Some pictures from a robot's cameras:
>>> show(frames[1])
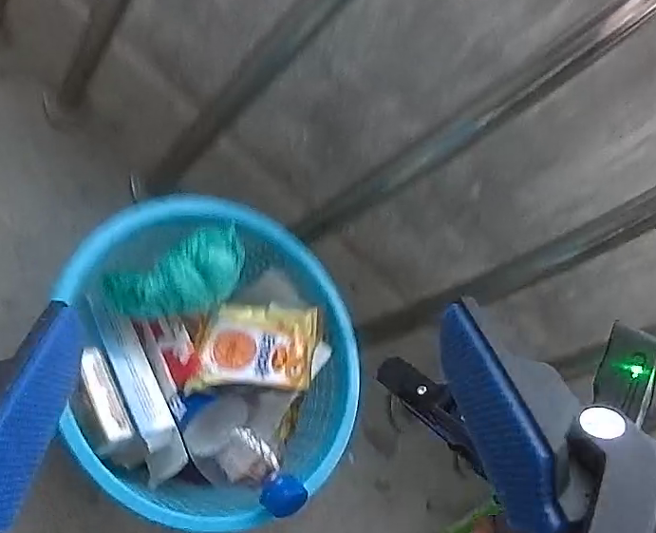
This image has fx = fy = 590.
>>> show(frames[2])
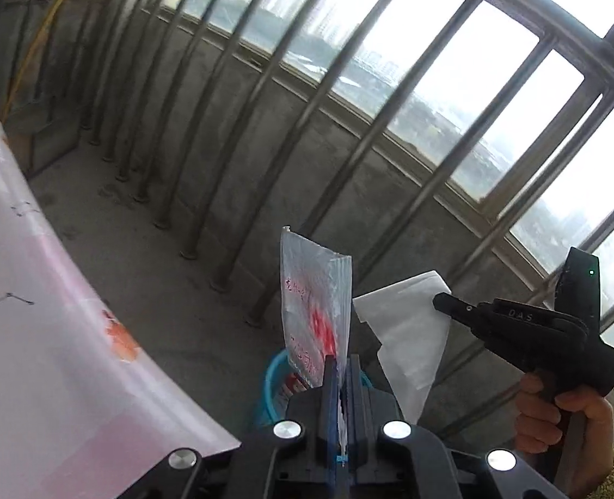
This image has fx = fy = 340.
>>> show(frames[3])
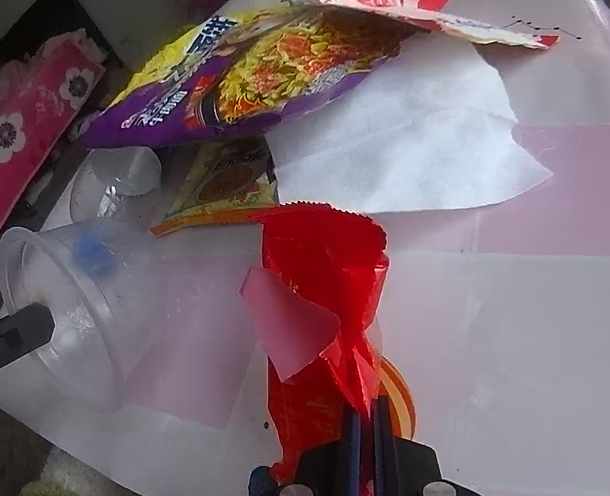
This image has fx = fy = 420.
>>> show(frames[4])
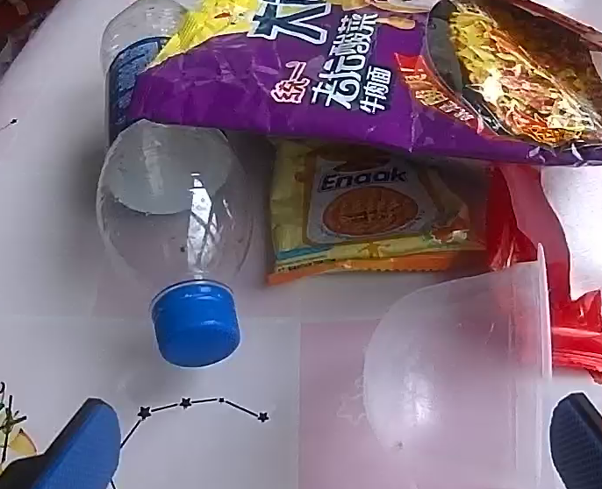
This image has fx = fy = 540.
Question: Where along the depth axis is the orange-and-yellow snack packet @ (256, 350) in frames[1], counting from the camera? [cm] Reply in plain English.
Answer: The z-distance from the camera to the orange-and-yellow snack packet @ (256, 350) in frames[1] is 46.2 centimeters.

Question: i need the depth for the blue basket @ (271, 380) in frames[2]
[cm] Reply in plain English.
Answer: In camera coordinates, the blue basket @ (271, 380) in frames[2] has a depth of 61.2 centimeters.

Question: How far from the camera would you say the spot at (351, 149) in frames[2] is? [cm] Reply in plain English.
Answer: The camera depth at the spot at (351, 149) in frames[2] is 73.2 centimeters.

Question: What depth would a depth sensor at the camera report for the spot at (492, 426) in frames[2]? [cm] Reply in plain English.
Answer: The spot at (492, 426) in frames[2] appears at a camera distance of 73.6 centimeters.

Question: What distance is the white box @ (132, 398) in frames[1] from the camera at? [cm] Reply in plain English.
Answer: In camera coordinates, the white box @ (132, 398) in frames[1] has a depth of 43.6 centimeters.

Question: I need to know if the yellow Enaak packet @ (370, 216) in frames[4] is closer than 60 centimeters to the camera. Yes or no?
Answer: yes

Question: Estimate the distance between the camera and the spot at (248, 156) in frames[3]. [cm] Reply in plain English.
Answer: Seen from the camera, the spot at (248, 156) in frames[3] lies at a depth of 28.9 centimeters.

